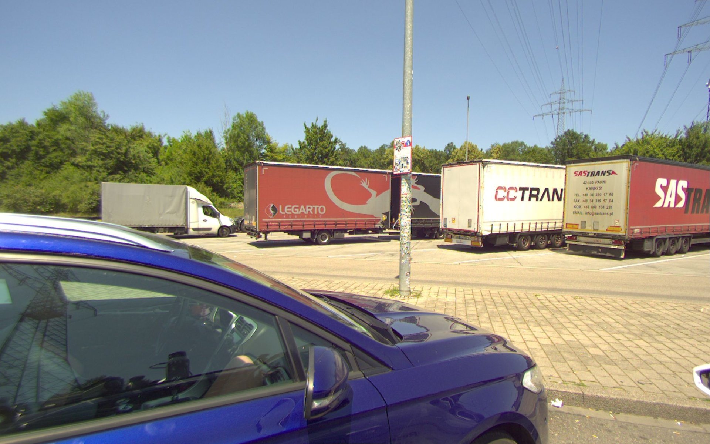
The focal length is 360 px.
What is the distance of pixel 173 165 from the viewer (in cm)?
3816

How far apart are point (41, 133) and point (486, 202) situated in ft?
157

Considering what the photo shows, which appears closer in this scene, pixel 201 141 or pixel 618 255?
pixel 618 255

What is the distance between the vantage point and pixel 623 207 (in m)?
14.2

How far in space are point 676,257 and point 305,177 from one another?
16313 millimetres

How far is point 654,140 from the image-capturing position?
122 ft

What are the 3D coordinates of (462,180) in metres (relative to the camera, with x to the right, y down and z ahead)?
(4.77, -1.94, 16.52)

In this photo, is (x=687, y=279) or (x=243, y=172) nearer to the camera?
(x=687, y=279)

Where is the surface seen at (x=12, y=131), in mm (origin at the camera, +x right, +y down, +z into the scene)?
(-35824, -9246, 37827)

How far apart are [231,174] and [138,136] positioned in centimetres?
1287

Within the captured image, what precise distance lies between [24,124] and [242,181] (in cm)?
3924

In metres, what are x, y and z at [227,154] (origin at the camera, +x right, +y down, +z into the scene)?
(-14.99, -7.80, 41.80)

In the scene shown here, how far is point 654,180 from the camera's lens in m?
15.4

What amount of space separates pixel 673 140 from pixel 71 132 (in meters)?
63.8

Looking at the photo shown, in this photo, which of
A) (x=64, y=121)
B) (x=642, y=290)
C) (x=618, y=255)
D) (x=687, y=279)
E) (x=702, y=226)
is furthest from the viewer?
(x=64, y=121)

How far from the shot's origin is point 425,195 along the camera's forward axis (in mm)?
22618

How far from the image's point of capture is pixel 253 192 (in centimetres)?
1737

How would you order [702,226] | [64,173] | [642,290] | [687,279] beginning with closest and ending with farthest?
1. [642,290]
2. [687,279]
3. [702,226]
4. [64,173]

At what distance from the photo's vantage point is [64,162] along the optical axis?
40132 mm

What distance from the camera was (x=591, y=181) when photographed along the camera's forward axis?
1523cm

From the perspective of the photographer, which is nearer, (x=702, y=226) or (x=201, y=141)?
(x=702, y=226)

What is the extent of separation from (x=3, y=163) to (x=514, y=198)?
47787 mm

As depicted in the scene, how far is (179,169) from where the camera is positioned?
3812 centimetres
